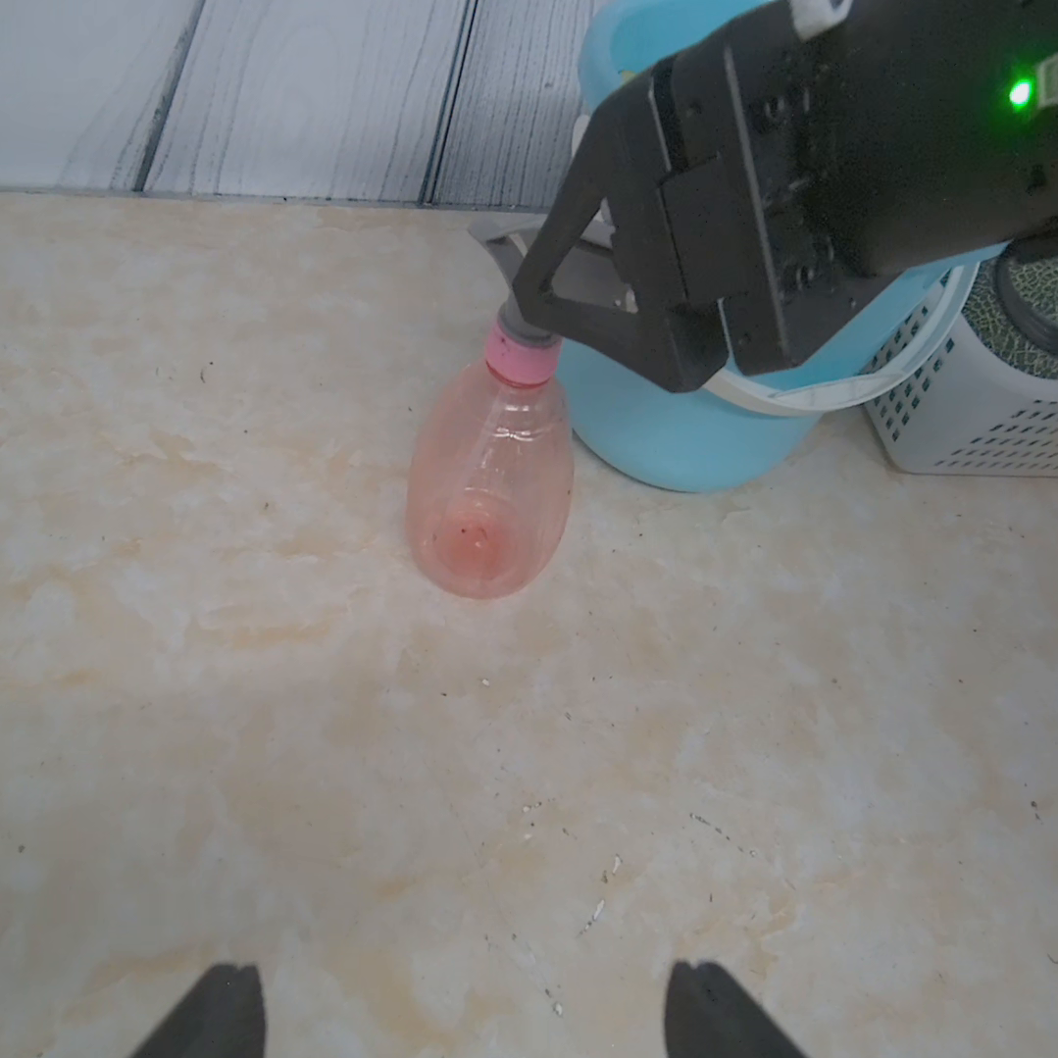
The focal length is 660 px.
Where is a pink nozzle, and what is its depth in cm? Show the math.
Position in the image: (518, 362)
Endpoints: (484, 347), (555, 366)
Span in the image = sqrt((555 - 484)^2 + (366 - 347)^2) = 73 px
Real span: about 2.8 cm
Distance from the camera = focal length * real span / span in the image = 660 * 2.8 / 73 = 25.3 cm
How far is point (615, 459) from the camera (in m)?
0.395
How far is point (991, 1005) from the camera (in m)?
0.296
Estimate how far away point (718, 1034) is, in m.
0.076
